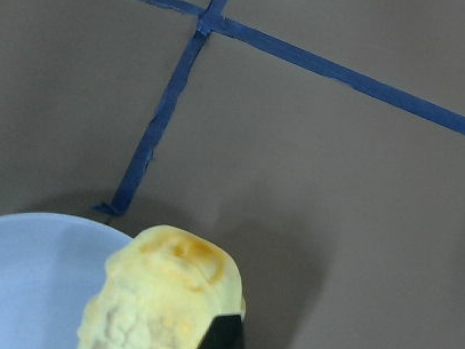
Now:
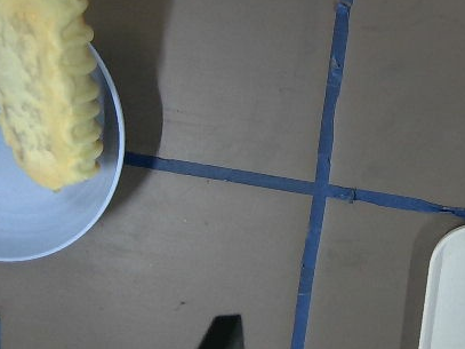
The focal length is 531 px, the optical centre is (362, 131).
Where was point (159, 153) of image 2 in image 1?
out of view
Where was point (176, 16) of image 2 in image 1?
[322, 316]
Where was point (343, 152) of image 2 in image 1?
out of view
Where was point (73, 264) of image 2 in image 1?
out of view
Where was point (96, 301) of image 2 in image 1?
out of view
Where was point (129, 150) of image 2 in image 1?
out of view
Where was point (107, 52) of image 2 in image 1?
hidden
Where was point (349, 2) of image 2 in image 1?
out of view
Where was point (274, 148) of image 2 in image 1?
out of view
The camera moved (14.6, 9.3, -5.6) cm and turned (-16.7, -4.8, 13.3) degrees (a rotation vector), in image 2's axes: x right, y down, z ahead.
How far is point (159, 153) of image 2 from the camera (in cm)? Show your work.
Match in image 1: out of view, so can't triangulate
Estimated depth ≈ 38.9 cm
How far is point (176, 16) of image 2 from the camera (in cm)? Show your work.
Match in image 1: (322, 316)
Lens distortion: small
With the camera's turn undone = (322, 316) rotated by (16.7, 4.8, -13.3) degrees = (391, 154)
Parallax in x = 391 - 176 = 215 px
Pixels from centre = 391 - 362 = 29 px
Depth = (focal length × move right - pixels from centre × move ahead) / parallax = (531 × 14.6 - 29 × (-5.6)) / 215 = (7752.6 - (-162.4)) / 215 = 7915 / 215 = 36.8 cm
